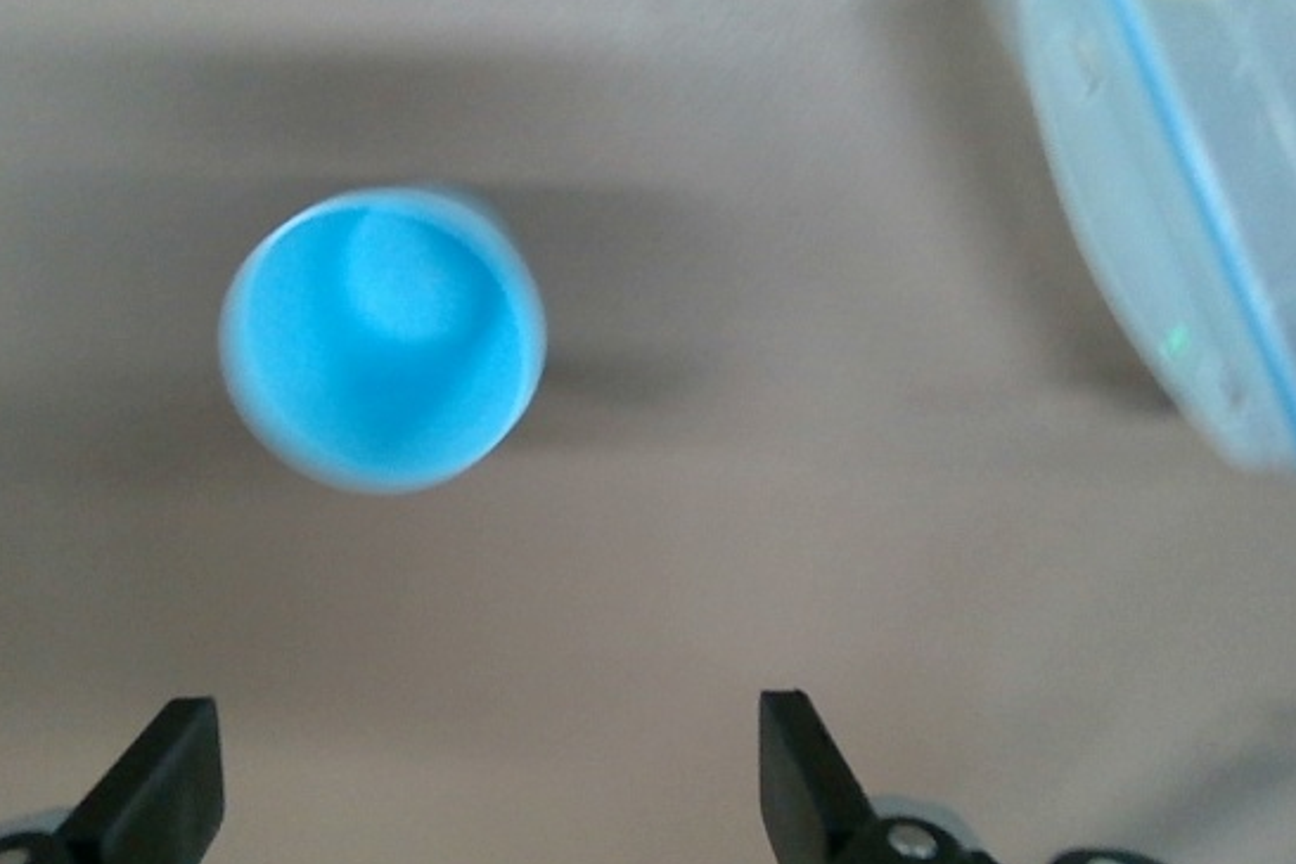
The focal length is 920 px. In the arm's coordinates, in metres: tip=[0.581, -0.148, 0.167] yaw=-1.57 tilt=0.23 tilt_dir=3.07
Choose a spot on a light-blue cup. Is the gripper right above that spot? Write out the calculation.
Light-blue cup: pixel (382, 320)
Spot straight below the gripper: (524, 373)
Error right in the image: about -0.048 m
Error up in the image: about 0.022 m
Image right, in the arm's axes = (cos(yaw), sin(yaw)) = (cos(-1.57), sin(-1.57)) = (0.001, -1.000)
Image up, in the arm's axes = (-sin(yaw), cos(yaw)) = (1.000, 0.001)
Move = error right * image right + error up * image up = -0.048 * (0.001, -1.000) + 0.022 * (1.000, 0.001) = (0.022, 0.048) m
Target = tip + move = (0.581, -0.148) + (0.022, 0.048) = (0.603, -0.100) m
Length of the move = sqrt(0.022^2 + 0.048^2) = 0.053 m
Lined up (within 0.02 m)? 0.053 >= 0.02, so no
